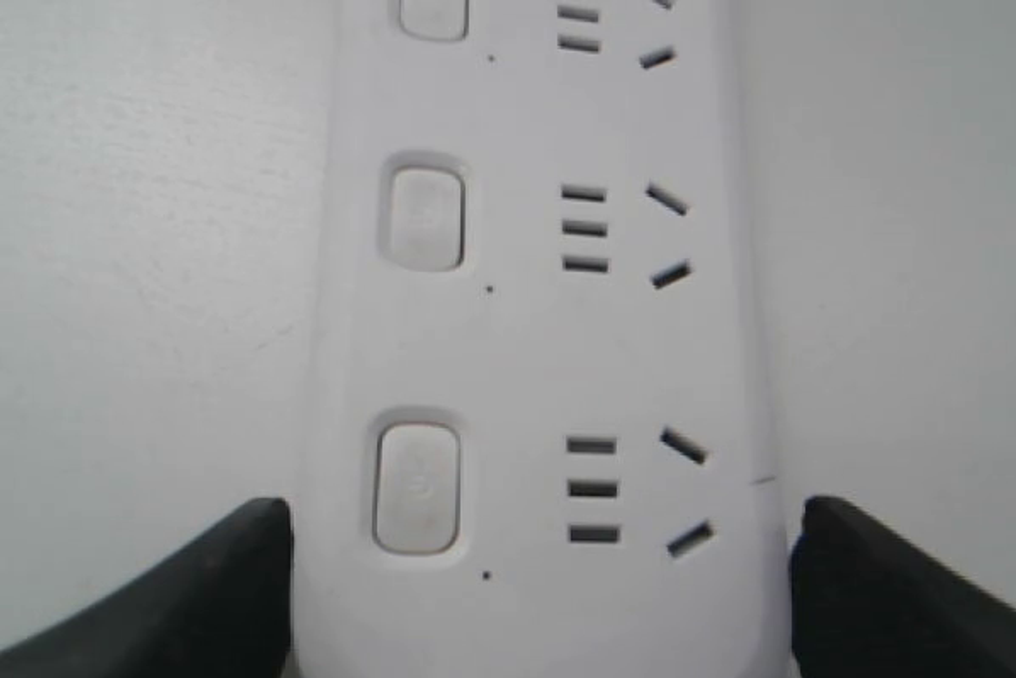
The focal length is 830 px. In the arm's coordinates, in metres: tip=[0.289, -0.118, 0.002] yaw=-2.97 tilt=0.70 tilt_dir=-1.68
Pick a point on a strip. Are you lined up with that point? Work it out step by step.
Strip: pixel (544, 340)
Where the gripper would land if it went straight down: (552, 592)
Offset right in the picture: about -0.003 m
Offset up in the picture: about 0.036 m
Picture right, in the arm's axes = (cos(yaw), sin(yaw)) = (cos(-2.97), sin(-2.97)) = (-0.985, -0.171)
Picture up, in the arm's axes = (-sin(yaw), cos(yaw)) = (0.171, -0.985)
Move = offset right * picture right + offset up * picture up = -0.003 * (-0.985, -0.171) + 0.036 * (0.171, -0.985) = (0.009, -0.035) m
Target = tip + move = (0.289, -0.118) + (0.009, -0.035) = (0.298, -0.153) m
Length of the move = sqrt(0.009^2 + (-0.035)^2) = 0.036 m
Lined up (within 0.02 m)? 0.036 >= 0.02, so no
